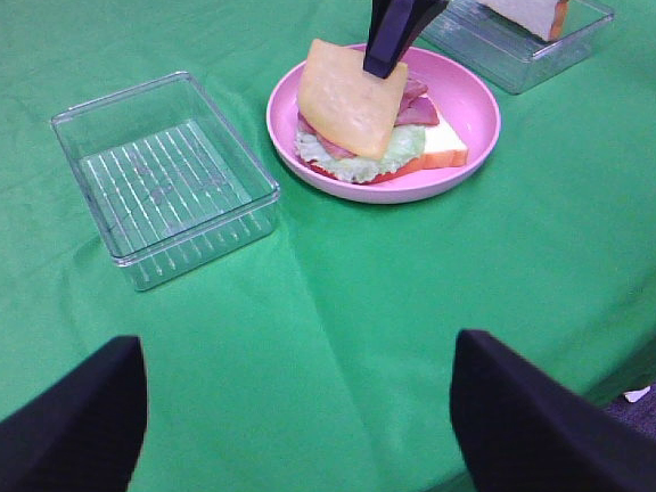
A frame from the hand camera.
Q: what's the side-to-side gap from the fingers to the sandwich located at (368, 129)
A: right: 6.6 cm
